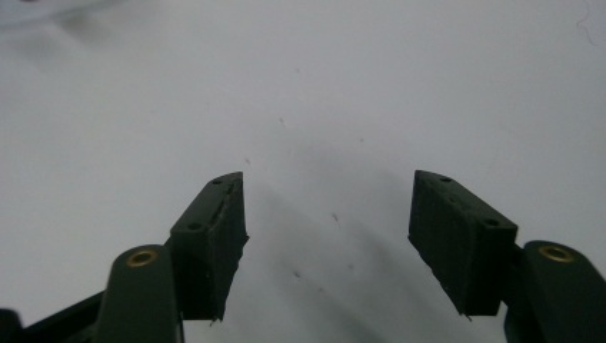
(1) Seen from the camera, which is farther off, the spot at x=200, y=297 or the spot at x=285, y=299?
Solution: The spot at x=285, y=299
(2) Distance of the spot at x=156, y=186 from the lens, in centimetres? Say it as you would aloud.
Solution: Fifteen centimetres
(3) Guess how far the spot at x=558, y=156 is from the lens. Give it in centimetres. Say it as you would aloud.
Solution: Fifteen centimetres
(4) Are the camera and the spot at x=150, y=149 separated by more than 10 centimetres?
Solution: Yes
(5) closest to cam between the spot at x=283, y=276 and the spot at x=436, y=80?
Solution: The spot at x=283, y=276
(6) How far apart are the spot at x=558, y=156 and the spot at x=436, y=80 in real space, point to point, in centimetres? Say it as you would aloud.
Solution: Seven centimetres
